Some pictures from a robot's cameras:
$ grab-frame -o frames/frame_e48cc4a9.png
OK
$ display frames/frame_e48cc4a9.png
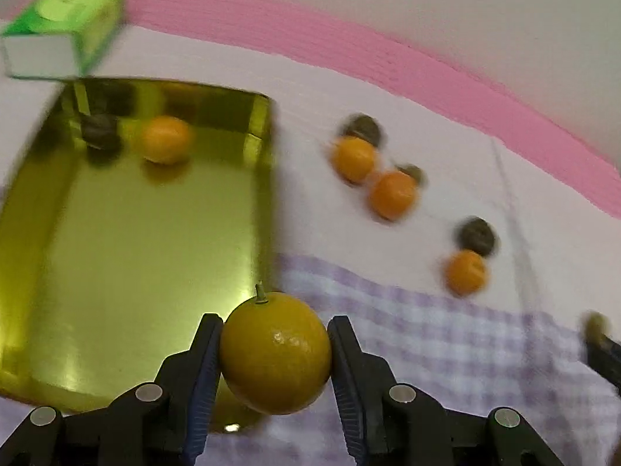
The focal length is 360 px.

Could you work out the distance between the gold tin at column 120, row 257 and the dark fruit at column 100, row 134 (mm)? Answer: 99 millimeters
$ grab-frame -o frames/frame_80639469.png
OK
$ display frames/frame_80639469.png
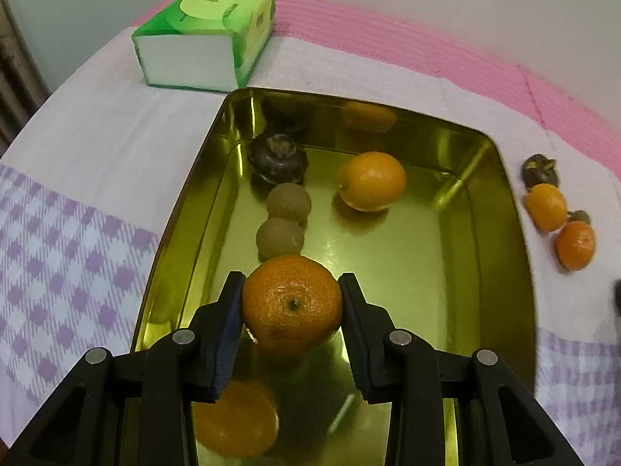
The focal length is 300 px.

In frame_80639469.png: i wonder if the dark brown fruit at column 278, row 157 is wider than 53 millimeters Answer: no
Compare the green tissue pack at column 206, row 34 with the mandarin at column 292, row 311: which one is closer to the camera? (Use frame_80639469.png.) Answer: the mandarin
